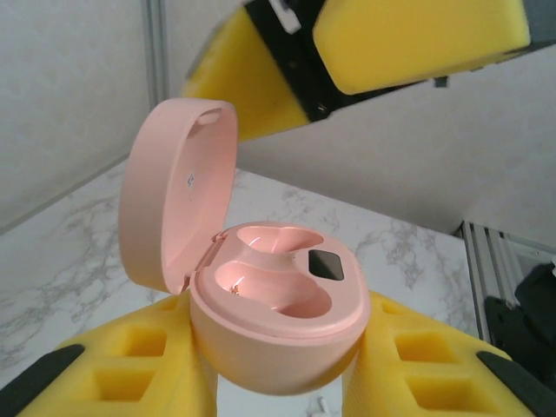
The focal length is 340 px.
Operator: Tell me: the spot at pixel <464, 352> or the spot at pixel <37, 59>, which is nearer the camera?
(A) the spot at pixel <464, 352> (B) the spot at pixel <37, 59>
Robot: (A) the spot at pixel <464, 352>
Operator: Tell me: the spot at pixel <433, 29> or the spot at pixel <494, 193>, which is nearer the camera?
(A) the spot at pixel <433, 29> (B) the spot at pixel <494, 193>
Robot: (A) the spot at pixel <433, 29>
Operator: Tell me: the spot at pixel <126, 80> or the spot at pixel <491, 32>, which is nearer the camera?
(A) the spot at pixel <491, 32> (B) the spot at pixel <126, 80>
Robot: (A) the spot at pixel <491, 32>
